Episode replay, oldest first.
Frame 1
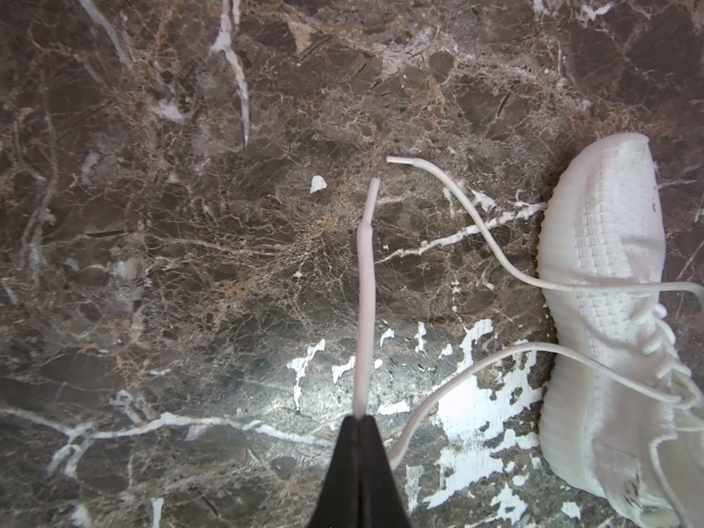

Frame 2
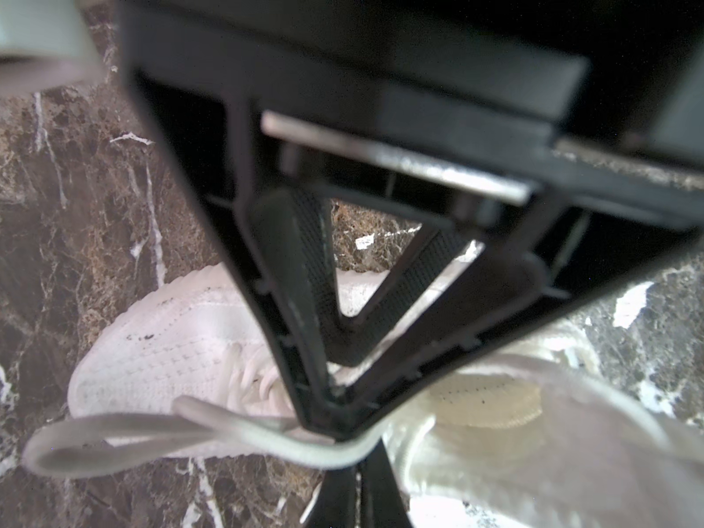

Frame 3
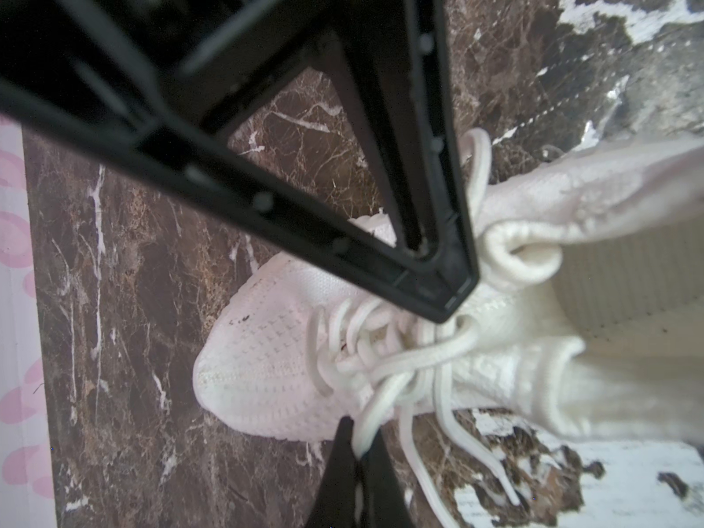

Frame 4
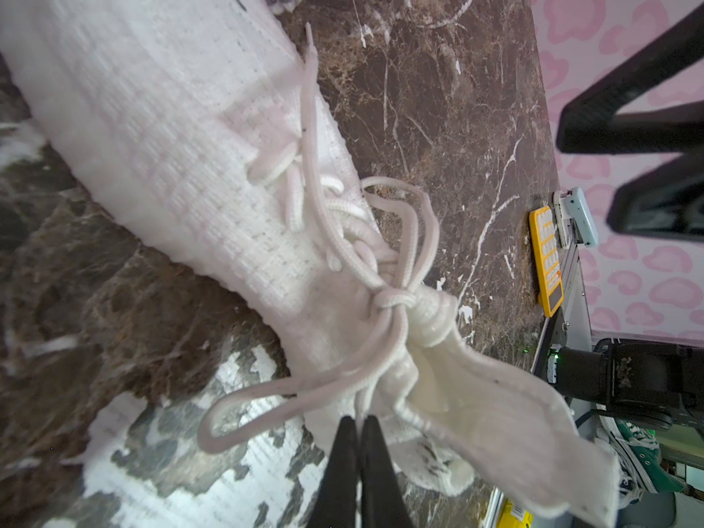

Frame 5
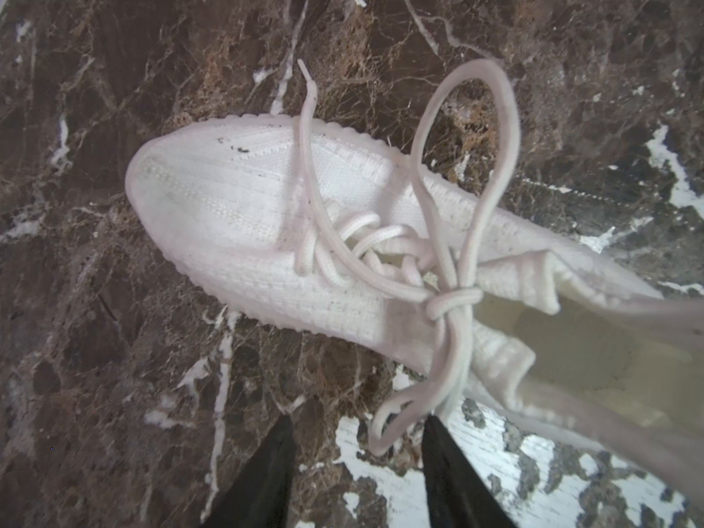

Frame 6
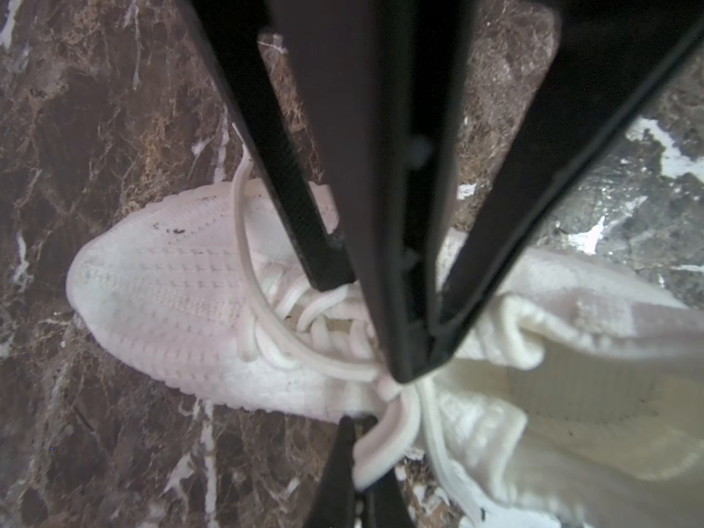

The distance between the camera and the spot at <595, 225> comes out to thirteen centimetres.
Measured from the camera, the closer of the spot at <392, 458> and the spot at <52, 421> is the spot at <392, 458>.
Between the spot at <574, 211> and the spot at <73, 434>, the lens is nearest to the spot at <574, 211>.
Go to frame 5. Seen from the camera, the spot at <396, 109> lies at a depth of sixteen centimetres.
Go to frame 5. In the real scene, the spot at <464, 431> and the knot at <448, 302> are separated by ten centimetres, point to point.
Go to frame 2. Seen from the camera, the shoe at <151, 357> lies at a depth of fifteen centimetres.
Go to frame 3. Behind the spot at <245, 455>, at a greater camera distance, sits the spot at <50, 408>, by ten centimetres.
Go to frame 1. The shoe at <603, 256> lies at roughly eighteen centimetres from the camera.
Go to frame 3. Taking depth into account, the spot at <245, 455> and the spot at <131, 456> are twelve centimetres apart.
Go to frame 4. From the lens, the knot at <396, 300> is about nine centimetres away.
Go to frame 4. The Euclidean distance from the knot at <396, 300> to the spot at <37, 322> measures eleven centimetres.
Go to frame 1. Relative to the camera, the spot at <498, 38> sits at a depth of nineteen centimetres.
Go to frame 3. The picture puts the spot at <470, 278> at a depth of seven centimetres.
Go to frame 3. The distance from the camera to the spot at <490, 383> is seven centimetres.
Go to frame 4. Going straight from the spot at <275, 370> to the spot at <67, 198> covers ten centimetres.
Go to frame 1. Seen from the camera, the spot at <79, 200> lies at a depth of fifteen centimetres.
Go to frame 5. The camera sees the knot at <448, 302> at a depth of nine centimetres.
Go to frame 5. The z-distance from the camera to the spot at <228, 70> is sixteen centimetres.
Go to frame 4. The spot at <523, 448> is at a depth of ten centimetres.
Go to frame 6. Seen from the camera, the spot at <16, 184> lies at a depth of seventeen centimetres.
